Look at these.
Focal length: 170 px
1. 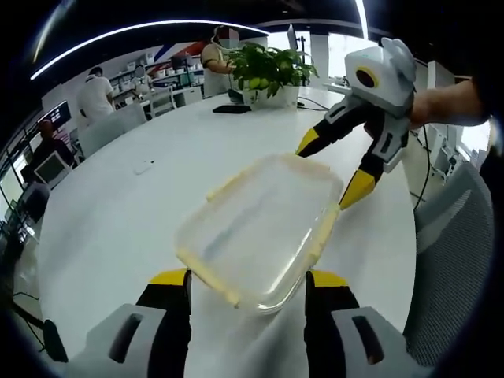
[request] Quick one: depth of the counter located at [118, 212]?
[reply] Depth: 0.249 m.
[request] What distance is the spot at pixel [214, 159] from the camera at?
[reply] The spot at pixel [214, 159] sits about 0.354 m away.
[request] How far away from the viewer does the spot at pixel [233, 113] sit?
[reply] It's about 0.635 m away.
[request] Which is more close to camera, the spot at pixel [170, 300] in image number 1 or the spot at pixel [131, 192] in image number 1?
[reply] Should be the spot at pixel [170, 300] in image number 1.
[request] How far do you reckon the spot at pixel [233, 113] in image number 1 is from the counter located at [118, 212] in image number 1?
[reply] I get 0.568 m.
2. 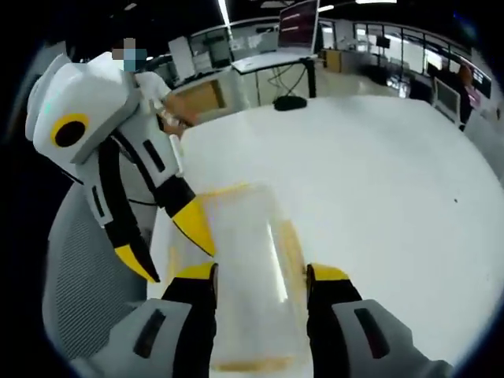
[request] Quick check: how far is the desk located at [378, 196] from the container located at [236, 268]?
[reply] Straight line: 0.230 m.
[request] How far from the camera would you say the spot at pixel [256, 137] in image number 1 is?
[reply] Its depth is about 0.429 m.
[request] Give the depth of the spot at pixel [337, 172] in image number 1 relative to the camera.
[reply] That's 0.302 m.
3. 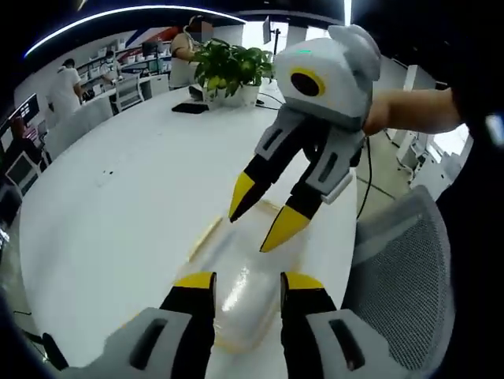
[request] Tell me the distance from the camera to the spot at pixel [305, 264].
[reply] About 0.237 m from the camera.
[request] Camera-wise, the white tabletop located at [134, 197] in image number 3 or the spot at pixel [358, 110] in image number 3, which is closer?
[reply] The nearer one is the spot at pixel [358, 110] in image number 3.
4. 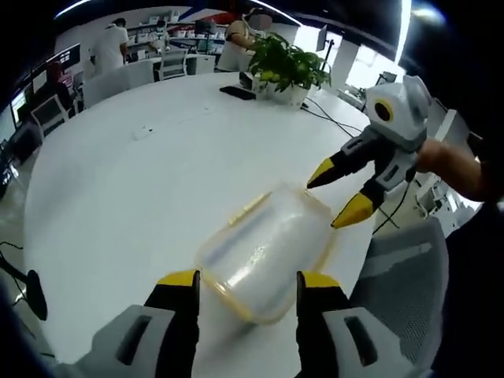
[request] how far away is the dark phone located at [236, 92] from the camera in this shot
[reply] About 0.648 m.
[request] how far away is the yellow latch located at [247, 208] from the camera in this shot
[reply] About 0.282 m.
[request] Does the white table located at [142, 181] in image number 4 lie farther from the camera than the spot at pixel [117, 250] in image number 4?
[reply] Yes.
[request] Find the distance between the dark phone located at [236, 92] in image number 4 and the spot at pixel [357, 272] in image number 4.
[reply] About 0.774 m.
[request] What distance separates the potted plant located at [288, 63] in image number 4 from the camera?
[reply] Roughly 0.516 m from the viewpoint.
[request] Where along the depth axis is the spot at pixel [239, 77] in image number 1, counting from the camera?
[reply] It's about 0.625 m away.
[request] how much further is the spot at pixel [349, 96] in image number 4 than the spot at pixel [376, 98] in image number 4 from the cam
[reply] It's 2.237 m deeper.
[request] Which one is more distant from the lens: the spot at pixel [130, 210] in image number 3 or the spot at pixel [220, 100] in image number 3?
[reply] The spot at pixel [220, 100] in image number 3 is farther.
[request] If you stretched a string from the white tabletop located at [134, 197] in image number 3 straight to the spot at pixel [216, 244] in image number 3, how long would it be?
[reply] Roughly 0.205 m.
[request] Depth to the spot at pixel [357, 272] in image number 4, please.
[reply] Roughly 0.238 m.
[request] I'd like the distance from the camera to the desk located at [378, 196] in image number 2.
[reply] 0.210 m, roughly.
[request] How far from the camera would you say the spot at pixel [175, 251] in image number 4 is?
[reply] About 0.209 m.
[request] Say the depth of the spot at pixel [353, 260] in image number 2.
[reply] Estimated at 0.165 m.
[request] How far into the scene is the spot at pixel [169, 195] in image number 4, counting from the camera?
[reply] Roughly 0.265 m.
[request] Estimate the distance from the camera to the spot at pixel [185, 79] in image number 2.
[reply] It's about 1.771 m away.
